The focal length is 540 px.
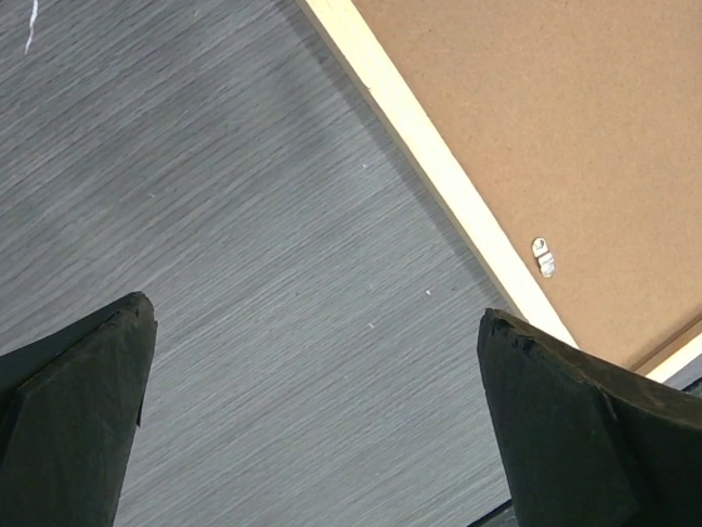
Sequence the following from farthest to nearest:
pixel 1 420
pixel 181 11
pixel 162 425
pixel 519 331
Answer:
pixel 162 425
pixel 181 11
pixel 519 331
pixel 1 420

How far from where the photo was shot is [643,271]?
314mm

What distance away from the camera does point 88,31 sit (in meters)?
0.205

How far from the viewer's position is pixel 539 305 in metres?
0.297

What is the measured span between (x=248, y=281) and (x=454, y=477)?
0.629 feet

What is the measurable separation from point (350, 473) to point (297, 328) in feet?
0.349

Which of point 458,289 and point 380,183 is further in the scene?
point 458,289

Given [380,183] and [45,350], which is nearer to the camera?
[45,350]

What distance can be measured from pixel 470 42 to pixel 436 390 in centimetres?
18.9

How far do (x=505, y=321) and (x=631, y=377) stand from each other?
0.037 m

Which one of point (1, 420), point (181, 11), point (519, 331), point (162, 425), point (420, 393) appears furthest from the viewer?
point (420, 393)

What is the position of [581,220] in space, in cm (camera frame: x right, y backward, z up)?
(12.2, -29.2, 2.3)

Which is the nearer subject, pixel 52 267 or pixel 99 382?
pixel 99 382

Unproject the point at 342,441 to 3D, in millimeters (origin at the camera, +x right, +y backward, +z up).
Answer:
(-5, -315, -102)

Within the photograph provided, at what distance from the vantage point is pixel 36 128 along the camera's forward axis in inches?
8.41

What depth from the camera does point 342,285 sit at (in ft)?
0.908

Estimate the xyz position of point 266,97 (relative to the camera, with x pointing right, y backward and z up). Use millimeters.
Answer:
(-37, -232, 72)

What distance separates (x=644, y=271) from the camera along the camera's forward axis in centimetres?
31.4

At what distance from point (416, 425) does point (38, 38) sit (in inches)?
10.73

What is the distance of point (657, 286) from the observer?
0.320 m

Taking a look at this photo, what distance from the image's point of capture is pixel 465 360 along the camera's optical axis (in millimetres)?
315

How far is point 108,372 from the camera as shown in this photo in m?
0.115

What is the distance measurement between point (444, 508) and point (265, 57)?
29.6 centimetres
